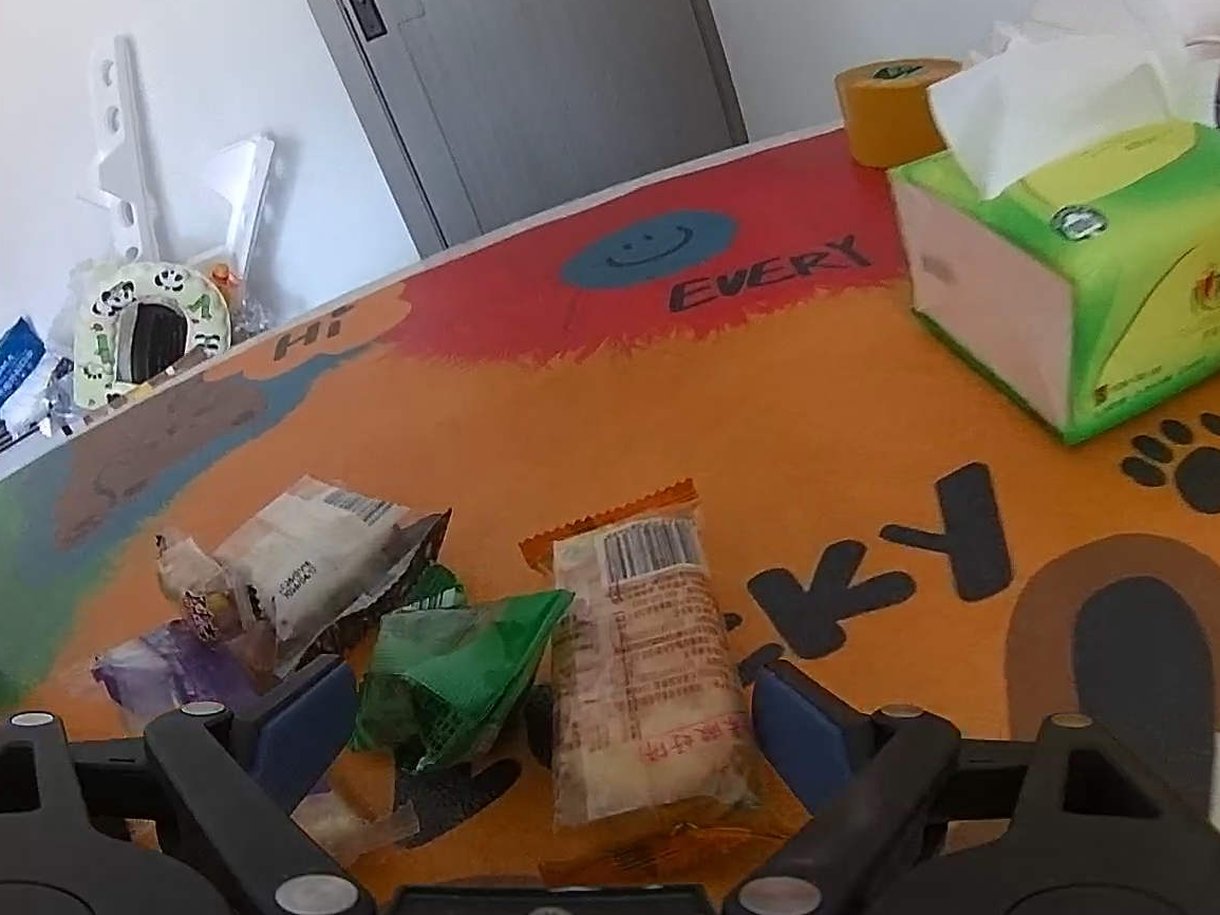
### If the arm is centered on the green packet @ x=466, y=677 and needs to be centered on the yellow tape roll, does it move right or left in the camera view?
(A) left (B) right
(B)

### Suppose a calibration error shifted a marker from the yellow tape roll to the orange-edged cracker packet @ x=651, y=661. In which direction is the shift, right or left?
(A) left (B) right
(A)

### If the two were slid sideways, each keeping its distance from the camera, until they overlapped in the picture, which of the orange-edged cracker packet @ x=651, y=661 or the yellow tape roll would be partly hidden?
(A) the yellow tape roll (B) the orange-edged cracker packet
(A)

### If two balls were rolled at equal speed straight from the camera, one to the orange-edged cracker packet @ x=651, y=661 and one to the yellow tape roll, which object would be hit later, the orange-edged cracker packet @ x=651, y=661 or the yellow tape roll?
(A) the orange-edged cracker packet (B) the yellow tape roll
(B)

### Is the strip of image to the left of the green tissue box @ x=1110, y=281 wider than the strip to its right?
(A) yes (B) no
(A)

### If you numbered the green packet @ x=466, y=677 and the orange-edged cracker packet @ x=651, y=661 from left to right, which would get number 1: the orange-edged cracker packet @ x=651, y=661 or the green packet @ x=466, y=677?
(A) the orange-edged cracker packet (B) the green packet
(B)

